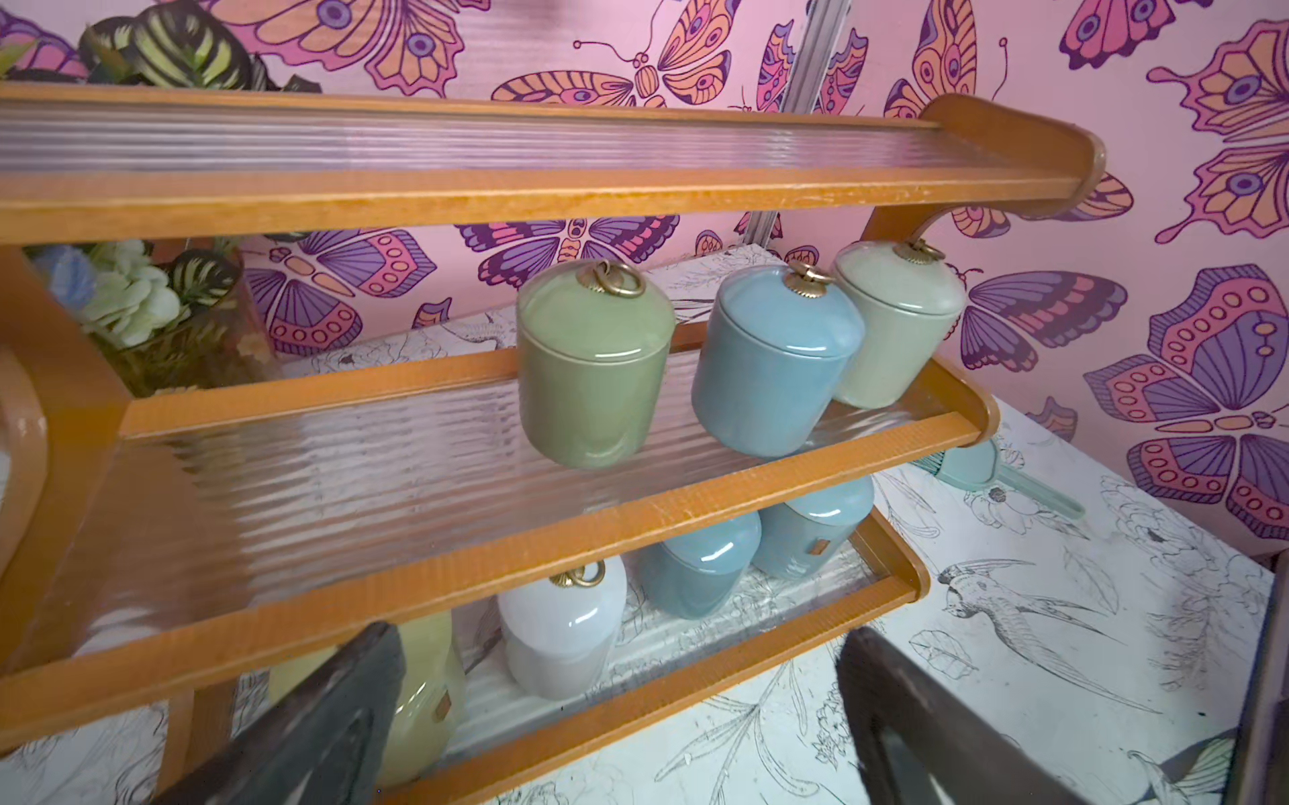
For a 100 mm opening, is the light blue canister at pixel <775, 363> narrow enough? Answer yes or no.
Yes.
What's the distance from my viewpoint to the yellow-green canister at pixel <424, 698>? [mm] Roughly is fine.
About 211 mm.
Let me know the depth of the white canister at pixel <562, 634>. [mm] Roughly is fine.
About 242 mm.
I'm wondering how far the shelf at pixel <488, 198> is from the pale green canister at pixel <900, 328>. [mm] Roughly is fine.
About 237 mm.
